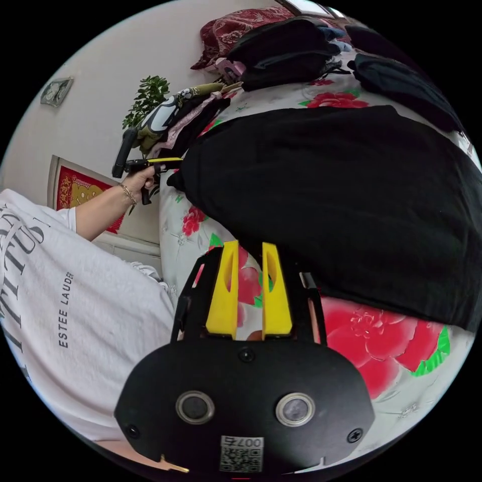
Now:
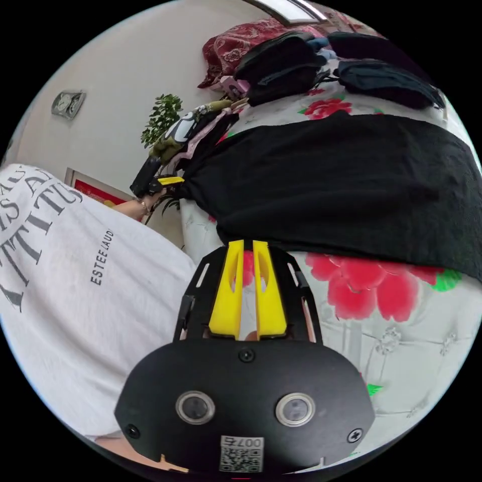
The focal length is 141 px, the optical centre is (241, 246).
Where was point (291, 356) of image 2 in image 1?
on the gripper
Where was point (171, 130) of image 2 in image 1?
[149, 117]
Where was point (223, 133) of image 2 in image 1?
[210, 120]
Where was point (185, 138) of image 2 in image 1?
[164, 127]
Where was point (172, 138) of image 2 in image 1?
[148, 127]
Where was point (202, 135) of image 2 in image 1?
[185, 122]
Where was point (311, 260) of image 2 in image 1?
hidden
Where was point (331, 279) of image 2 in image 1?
hidden
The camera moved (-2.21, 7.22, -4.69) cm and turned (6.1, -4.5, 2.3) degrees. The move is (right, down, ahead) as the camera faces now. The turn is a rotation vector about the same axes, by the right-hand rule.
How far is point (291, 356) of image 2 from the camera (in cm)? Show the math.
Match in image 1: it moves with the camera, so can't triangulate
Depth ≈ 4.2 cm
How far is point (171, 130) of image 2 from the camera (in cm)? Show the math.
Match in image 1: (149, 117)
Lens distortion: too large to triangulate
Depth ≈ 37.9 cm
